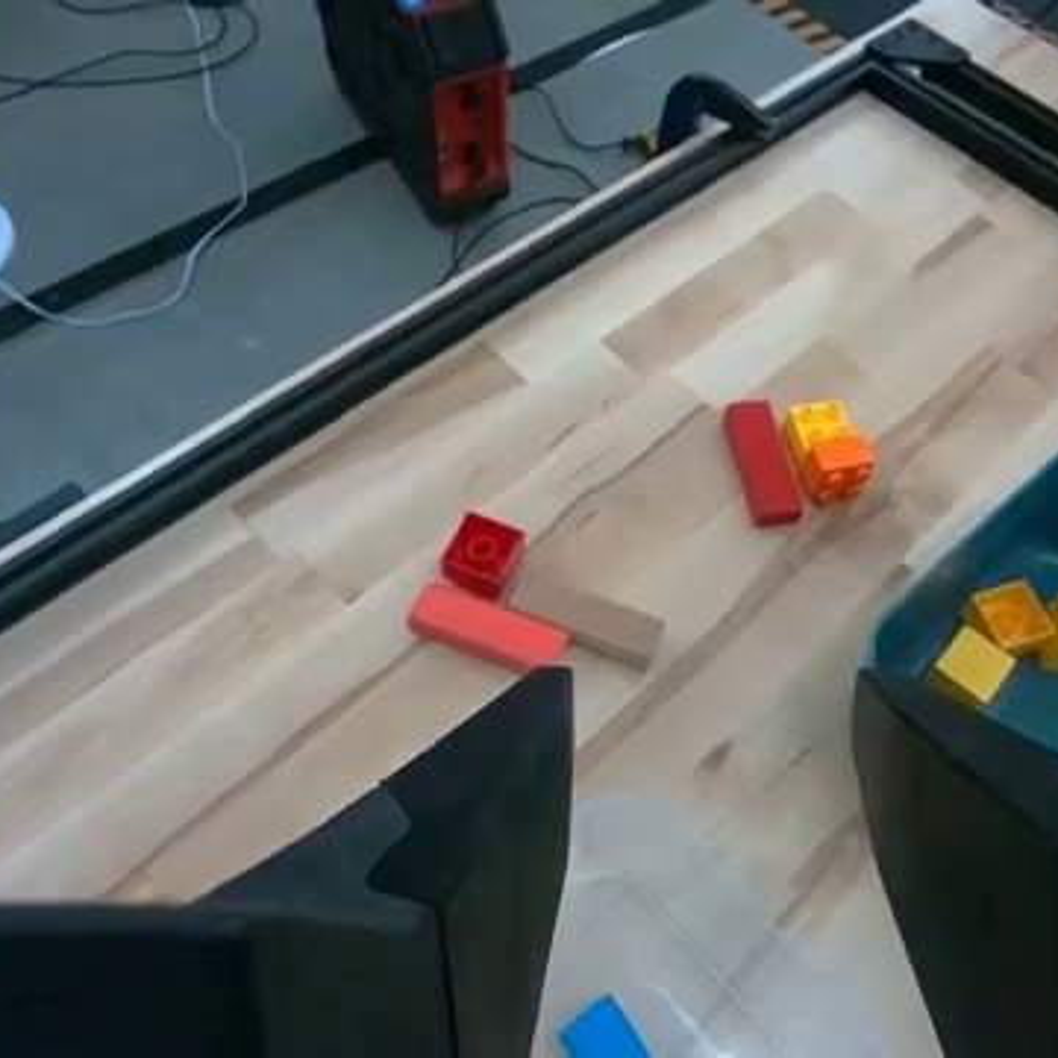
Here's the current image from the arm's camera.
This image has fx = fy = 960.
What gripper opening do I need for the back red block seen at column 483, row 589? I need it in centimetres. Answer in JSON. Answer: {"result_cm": 3.7}
